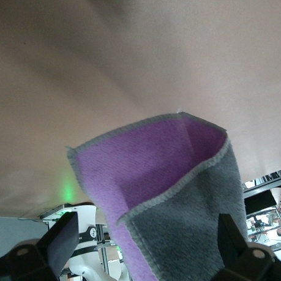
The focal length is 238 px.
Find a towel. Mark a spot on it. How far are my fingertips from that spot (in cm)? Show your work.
Where the fingertips would meet: at (148, 226), depth ≈ 16.4 cm
Towel: at (167, 195), depth ≈ 17.4 cm
Ahead = object depth − fingertip depth = 17.4 − 16.4 = 1.0 cm
Right of the fingertips ≈ 1.3 cm
Down from the fingertips ≈ -1.9 cm
Total distance = √(ahead² + right² + down²) = √(1.0² + 1.3² + (-1.9)²) = 2.5 cm
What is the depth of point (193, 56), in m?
0.409
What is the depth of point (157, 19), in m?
0.330
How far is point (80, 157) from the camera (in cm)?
18.1
